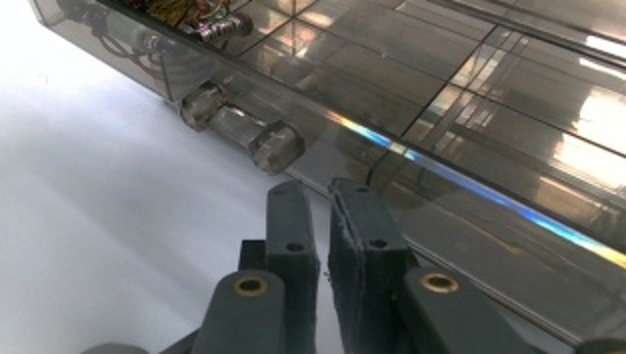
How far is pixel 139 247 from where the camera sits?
18.0cm

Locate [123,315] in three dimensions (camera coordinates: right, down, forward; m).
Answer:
(-0.073, 0.053, 0.160)

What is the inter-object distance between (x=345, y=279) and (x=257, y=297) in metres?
0.02

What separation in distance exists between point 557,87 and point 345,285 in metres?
0.23

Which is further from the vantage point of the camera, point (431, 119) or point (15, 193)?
point (431, 119)

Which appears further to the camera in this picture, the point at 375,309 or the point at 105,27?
the point at 105,27

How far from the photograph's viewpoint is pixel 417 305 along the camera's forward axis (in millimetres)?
64

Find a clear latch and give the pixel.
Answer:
(243, 125)

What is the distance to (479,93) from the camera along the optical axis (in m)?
0.25

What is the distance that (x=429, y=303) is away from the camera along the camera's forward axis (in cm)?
6.4

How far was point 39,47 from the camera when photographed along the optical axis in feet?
0.89

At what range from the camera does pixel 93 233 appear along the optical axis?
183 mm

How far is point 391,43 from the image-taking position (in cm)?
27.4

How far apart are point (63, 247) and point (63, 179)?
0.132 feet

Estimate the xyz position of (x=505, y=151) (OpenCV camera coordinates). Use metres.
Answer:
(0.095, -0.013, 0.225)

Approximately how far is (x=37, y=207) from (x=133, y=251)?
0.05 metres

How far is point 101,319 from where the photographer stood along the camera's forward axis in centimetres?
15.8

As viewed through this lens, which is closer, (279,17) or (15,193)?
(15,193)
